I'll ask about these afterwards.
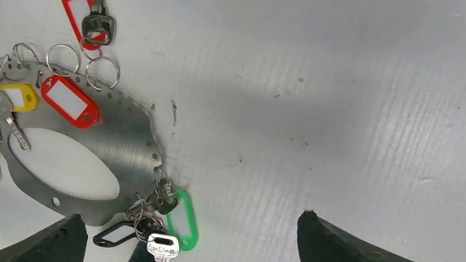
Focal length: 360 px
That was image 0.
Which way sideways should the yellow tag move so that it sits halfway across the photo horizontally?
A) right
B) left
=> A
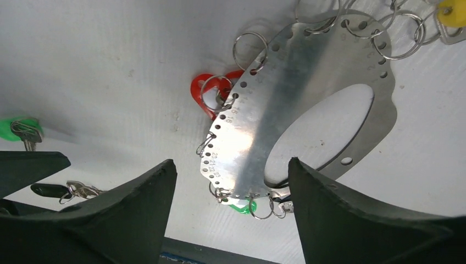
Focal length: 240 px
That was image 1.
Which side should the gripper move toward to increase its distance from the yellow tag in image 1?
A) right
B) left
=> B
